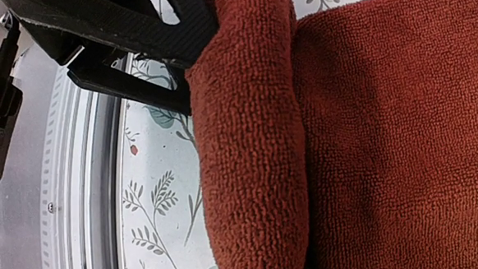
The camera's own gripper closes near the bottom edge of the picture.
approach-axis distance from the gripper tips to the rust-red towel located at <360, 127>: 25 millimetres
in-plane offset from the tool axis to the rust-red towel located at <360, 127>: right by 33 millimetres; up by 44 millimetres
